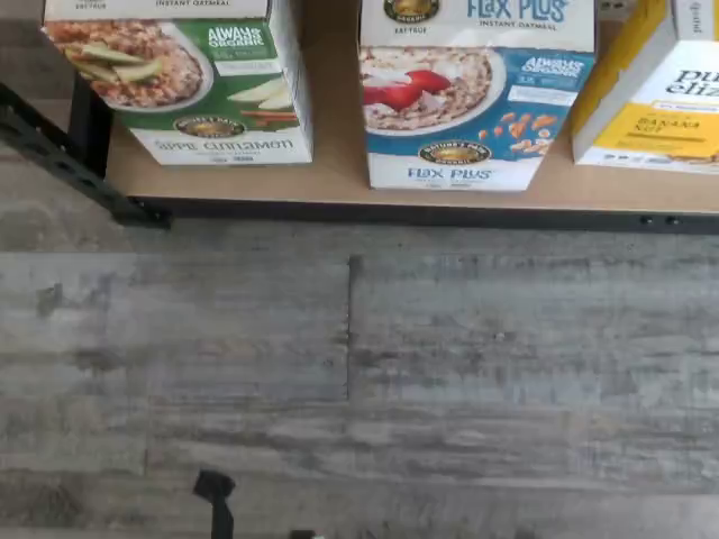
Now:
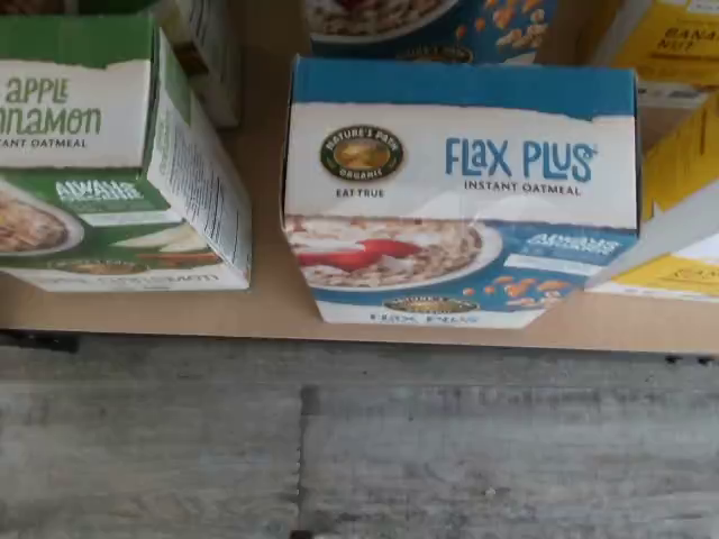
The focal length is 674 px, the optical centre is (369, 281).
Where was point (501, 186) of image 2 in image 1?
[504, 24]
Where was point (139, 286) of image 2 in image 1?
[231, 156]
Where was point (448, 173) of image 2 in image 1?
[469, 16]
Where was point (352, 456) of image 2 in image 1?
[389, 309]
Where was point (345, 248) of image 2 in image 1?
[397, 81]
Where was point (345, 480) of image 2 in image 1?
[384, 327]
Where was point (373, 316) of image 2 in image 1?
[410, 171]
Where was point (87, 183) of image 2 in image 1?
[229, 29]
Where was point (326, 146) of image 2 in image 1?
[387, 1]
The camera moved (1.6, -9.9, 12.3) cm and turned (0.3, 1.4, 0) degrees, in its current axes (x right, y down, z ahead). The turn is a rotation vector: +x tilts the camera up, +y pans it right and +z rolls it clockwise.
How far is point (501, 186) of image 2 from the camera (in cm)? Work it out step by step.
Match in image 1: (504, 24)
Lens distortion: small
Corrected for the turn = (504, 24) rotated by (-0.3, -1.4, 0) degrees = (487, 29)
Shift in y = 29 - 186 = -157 px
Pixels from centre = 29 - 281 = -252 px
Depth = (focal length * move down - pixels from centre * move ahead) / shift = (674 * (-9.9) - (-252) * 12.3) / (-157) = (-6672.6 - (-3099.6)) / (-157) = -3573 / (-157) = 22.8 cm
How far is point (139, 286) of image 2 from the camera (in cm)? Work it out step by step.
Match in image 1: (231, 156)
Lens distortion: small
Corrected for the turn = (231, 156) rotated by (-0.3, -1.4, 0) degrees = (214, 159)
Shift in y = 159 - 286 = -127 px
Pixels from centre = 159 - 281 = -122 px
Depth = (focal length * move down - pixels from centre * move ahead) / shift = (674 * (-9.9) - (-122) * 12.3) / (-127) = (-6672.6 - (-1500.6)) / (-127) = -5172 / (-127) = 40.7 cm
